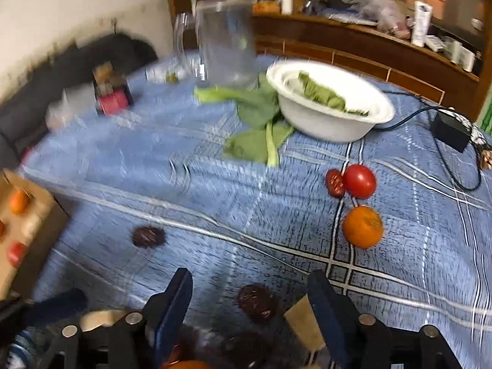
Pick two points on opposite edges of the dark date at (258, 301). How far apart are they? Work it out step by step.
Real size ≈ 2.2 cm
Edges: (244, 314), (271, 291)
Apparent size = √((271 − 244)² + (314 − 291)²) = 35 px
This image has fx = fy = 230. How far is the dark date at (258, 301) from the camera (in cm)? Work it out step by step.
Depth = focal length × real size ÷ apparent size = 230 × 2.2 ÷ 35 = 14.5 cm
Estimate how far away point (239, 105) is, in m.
0.290
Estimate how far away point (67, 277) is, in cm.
16.0
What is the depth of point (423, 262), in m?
0.152
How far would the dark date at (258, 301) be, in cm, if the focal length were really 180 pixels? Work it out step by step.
Depth = focal length × real size ÷ apparent size = 180 × 2.2 ÷ 35 = 11.3 cm
